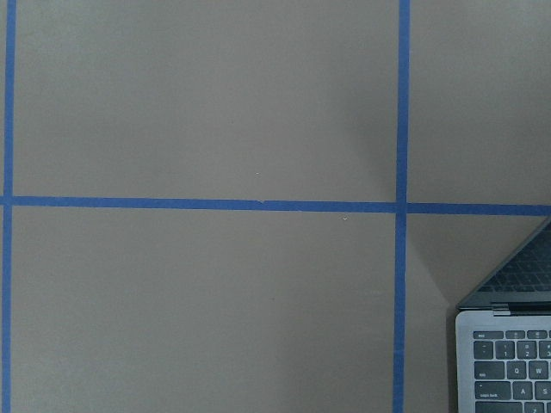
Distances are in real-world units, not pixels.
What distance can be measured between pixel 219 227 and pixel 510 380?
0.309 metres

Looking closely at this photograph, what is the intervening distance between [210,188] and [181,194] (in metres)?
0.031

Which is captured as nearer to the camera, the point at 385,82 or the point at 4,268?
the point at 385,82

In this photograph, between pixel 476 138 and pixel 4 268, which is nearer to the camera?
pixel 476 138

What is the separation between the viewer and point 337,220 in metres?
0.389

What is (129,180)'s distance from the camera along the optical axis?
407mm

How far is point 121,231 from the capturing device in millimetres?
408

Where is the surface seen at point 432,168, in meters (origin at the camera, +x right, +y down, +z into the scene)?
(0.150, -0.038, 0.381)

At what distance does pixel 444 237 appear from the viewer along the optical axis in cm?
38.0

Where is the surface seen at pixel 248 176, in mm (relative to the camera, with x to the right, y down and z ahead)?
(-27, -31, 397)

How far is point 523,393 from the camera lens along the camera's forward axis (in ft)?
1.203

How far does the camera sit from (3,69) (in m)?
0.419

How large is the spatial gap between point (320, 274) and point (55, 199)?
0.930 ft

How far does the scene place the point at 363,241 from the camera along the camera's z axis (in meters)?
0.387

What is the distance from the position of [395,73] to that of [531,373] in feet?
1.009

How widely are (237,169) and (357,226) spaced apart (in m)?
0.131

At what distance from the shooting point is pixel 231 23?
39.7 centimetres

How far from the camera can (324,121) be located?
1.278ft

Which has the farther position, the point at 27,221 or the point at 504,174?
the point at 27,221

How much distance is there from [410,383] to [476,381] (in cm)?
5.9

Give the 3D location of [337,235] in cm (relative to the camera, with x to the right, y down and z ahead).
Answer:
(6.0, 2.7, 38.9)
